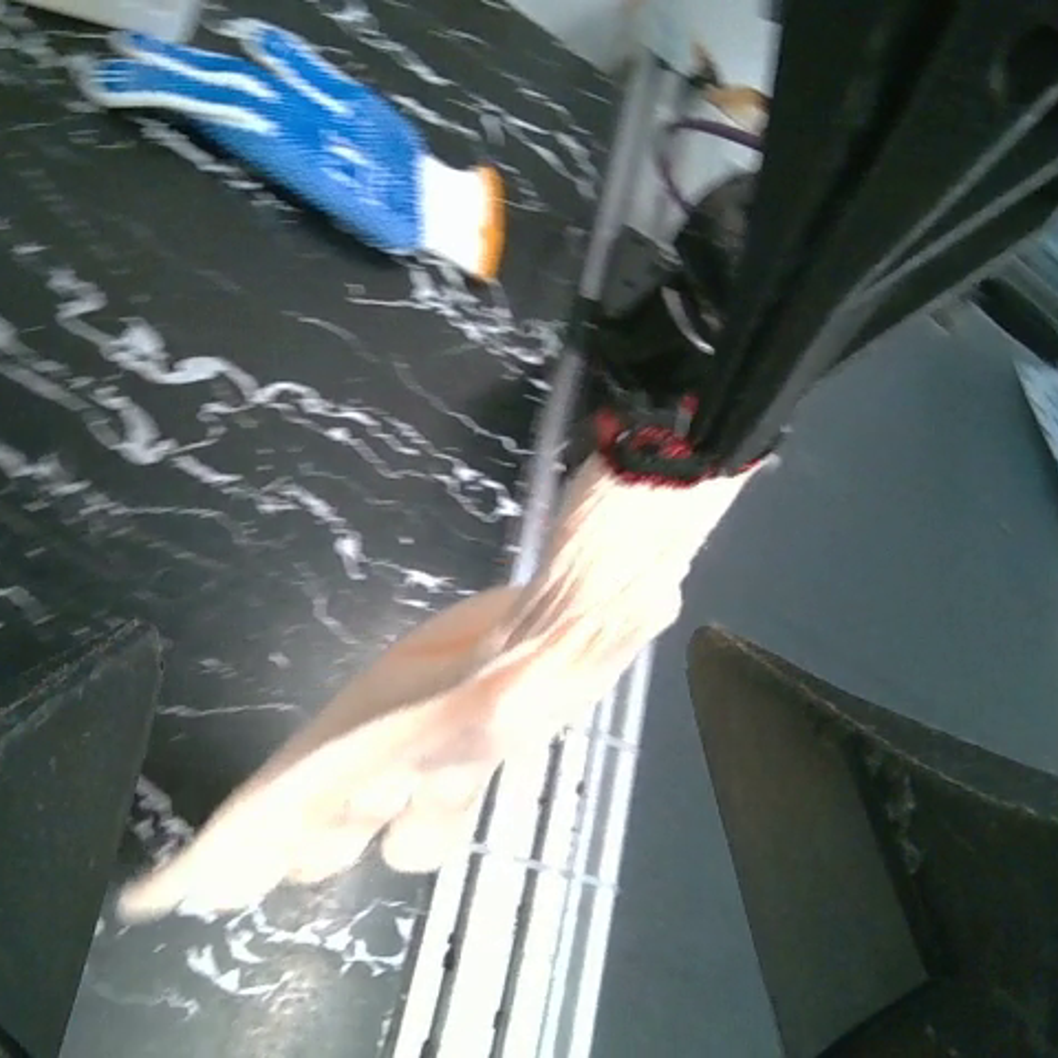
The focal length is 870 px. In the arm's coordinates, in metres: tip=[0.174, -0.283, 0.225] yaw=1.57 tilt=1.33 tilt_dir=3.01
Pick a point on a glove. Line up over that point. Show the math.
Glove: at (303, 122)
Spot straight below the gripper: (155, 793)
Offset right in the picture ≈ 0.023 m
Offset up in the picture ≈ 0.335 m
Picture right, in the arm's axes = (cos(yaw), sin(yaw)) = (cos(1.57), sin(1.57)) = (0.001, 1.000)
Picture up, in the arm's axes = (-sin(yaw), cos(yaw)) = (-1.000, 0.001)
Move = offset right × picture right + offset up × picture up = 0.023 × (0.001, 1.000) + 0.335 × (-1.000, 0.001) = (-0.335, 0.023) m
Target = tip + move = (0.174, -0.283) + (-0.335, 0.023) = (-0.161, -0.260) m
Distance to move = √((-0.335)² + 0.023²) = 0.336 m
Lined up before moving (within 0.02 m)? 0.336 ≥ 0.02, so no
